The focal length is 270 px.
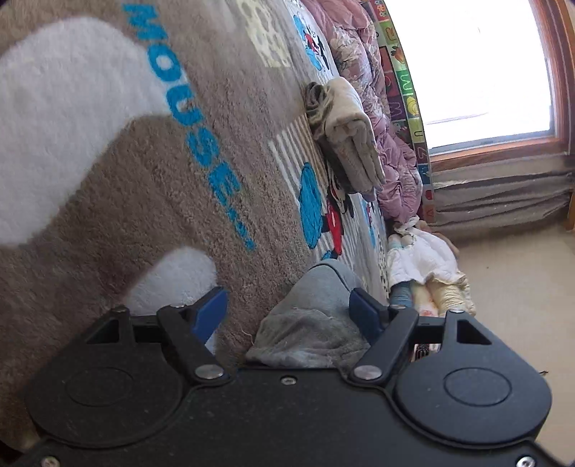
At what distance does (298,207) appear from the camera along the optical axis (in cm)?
28.5

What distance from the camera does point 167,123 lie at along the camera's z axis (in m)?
0.125

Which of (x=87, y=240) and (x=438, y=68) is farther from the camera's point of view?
(x=438, y=68)

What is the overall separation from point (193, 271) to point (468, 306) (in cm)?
140.7

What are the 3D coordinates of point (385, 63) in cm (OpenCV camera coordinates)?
(60.4, -104.1, 134.8)

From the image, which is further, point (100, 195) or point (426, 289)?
point (426, 289)

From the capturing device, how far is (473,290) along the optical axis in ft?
5.136

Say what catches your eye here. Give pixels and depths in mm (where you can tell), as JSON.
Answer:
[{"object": "brown cartoon rug", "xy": [125, 179], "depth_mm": 99}, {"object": "grey garment", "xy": [312, 323]}, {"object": "mauve quilt", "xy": [380, 107], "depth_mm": 1329}]

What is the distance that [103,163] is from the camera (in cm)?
8.8

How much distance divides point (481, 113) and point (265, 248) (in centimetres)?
200.4

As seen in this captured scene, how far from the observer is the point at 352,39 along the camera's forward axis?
42.71 inches

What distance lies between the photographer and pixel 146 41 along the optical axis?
108 millimetres

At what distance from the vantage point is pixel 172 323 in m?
0.081

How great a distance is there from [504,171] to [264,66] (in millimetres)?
2046

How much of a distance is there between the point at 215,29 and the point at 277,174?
0.151 metres

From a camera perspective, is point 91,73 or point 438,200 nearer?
point 91,73

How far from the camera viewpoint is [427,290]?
3.650ft

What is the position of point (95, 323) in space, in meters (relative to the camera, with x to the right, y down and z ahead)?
(-0.070, 0.034, 0.073)
